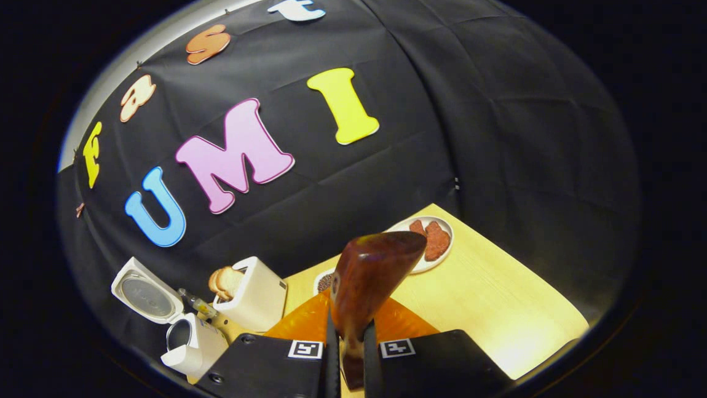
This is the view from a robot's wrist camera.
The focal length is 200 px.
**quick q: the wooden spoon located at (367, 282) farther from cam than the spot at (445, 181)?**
No

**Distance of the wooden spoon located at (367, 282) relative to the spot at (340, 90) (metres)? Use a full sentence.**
From the spot at (340, 90) to the wooden spoon located at (367, 282) it is 0.706 m.

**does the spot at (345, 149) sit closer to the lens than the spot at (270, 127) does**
No

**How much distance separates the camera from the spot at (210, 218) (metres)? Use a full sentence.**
The spot at (210, 218) is at a depth of 0.568 m.

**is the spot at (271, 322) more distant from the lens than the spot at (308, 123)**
No

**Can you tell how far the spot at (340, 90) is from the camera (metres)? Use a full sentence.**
In camera coordinates, the spot at (340, 90) has a depth of 0.596 m.

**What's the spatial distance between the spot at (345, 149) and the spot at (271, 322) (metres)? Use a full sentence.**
The segment joining the spot at (345, 149) and the spot at (271, 322) has a length of 0.645 m.

